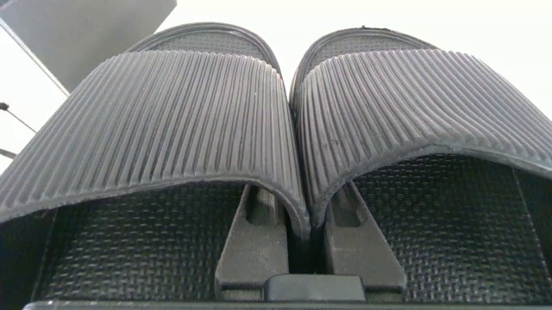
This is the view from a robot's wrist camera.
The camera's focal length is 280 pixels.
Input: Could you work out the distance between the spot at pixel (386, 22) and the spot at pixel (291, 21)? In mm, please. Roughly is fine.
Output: about 124 mm
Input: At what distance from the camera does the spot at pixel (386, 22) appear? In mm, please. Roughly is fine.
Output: about 367 mm
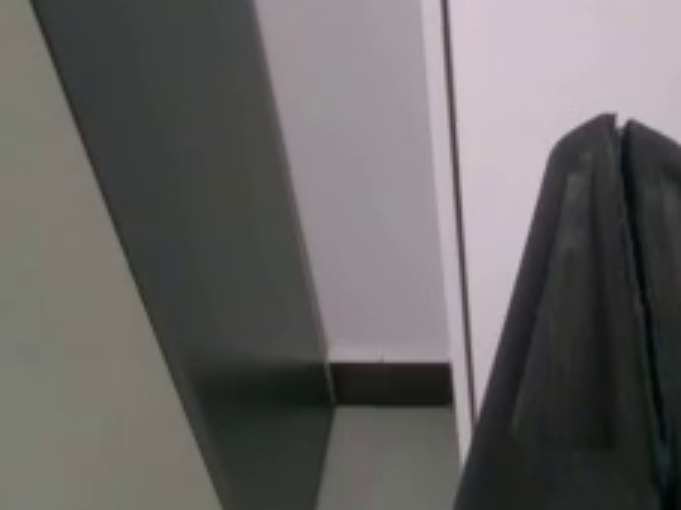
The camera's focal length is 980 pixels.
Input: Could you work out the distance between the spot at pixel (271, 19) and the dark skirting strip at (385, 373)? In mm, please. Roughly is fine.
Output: about 428 mm
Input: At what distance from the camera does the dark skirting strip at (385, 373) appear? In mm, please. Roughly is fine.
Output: about 1070 mm
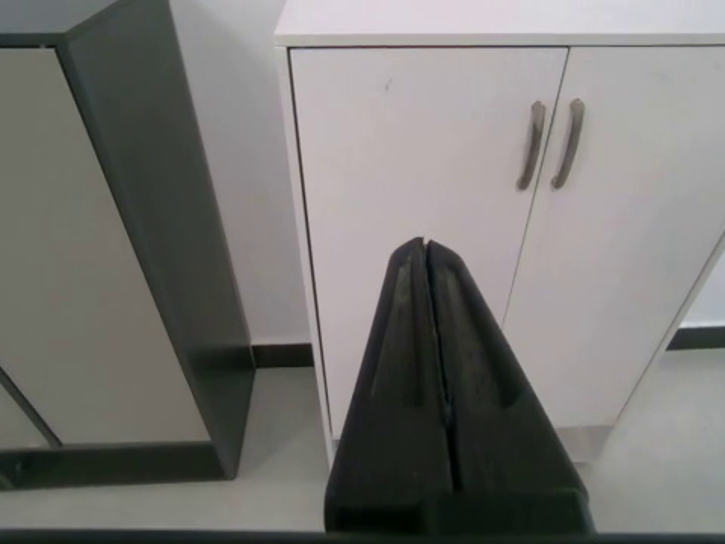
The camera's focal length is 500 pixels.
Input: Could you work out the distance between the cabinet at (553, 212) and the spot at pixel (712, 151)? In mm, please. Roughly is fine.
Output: about 160 mm
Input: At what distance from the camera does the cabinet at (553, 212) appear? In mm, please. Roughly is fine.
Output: about 535 mm
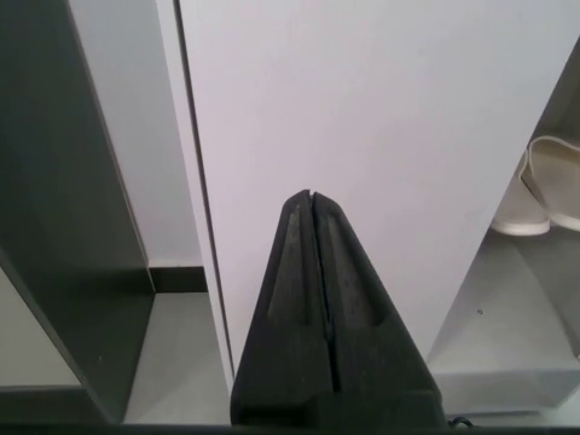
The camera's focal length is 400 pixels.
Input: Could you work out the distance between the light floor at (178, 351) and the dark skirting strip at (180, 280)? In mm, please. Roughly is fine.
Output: about 132 mm
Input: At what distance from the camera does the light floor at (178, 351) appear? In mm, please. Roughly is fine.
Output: about 696 mm
